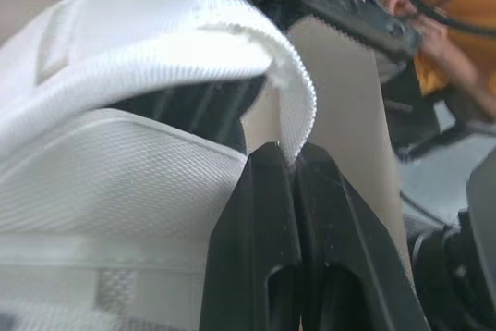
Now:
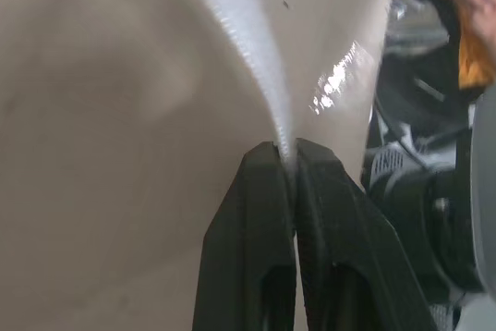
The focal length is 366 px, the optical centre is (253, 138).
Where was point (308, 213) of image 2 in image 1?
on the gripper
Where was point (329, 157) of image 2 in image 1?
on the gripper
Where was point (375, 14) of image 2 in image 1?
[386, 184]
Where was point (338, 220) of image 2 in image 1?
on the gripper
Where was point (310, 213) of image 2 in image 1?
on the gripper
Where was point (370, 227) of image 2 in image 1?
on the gripper
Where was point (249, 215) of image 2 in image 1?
on the gripper
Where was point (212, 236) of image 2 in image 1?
on the gripper
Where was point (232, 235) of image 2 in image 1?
on the gripper
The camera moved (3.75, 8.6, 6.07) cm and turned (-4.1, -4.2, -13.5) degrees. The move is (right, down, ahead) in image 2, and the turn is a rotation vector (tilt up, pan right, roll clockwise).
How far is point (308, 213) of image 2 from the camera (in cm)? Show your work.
Same point in image 1: it moves with the camera, so can't triangulate
Depth ~ 6.9 cm
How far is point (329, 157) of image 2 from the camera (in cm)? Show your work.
Same point in image 1: it moves with the camera, so can't triangulate
Depth ~ 8.1 cm
